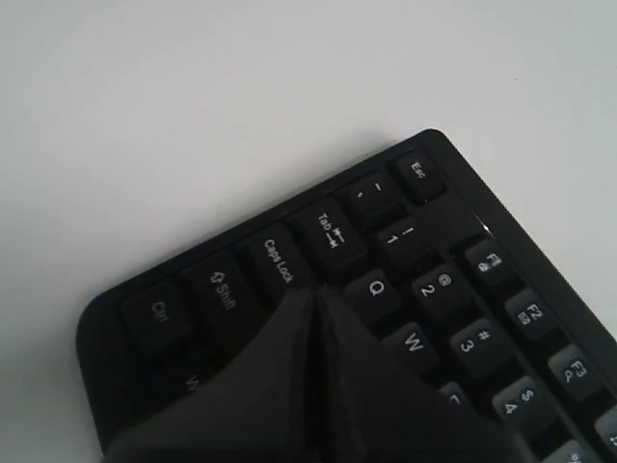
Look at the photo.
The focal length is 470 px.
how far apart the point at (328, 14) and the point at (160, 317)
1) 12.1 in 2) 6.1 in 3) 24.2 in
2)

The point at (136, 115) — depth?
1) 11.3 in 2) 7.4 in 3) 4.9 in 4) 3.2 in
2)

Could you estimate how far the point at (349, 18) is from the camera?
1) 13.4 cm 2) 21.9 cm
2)

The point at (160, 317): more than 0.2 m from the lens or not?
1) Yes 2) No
2)

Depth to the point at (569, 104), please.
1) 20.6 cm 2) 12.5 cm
1)

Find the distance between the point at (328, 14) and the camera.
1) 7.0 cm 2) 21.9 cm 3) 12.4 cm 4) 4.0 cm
2)

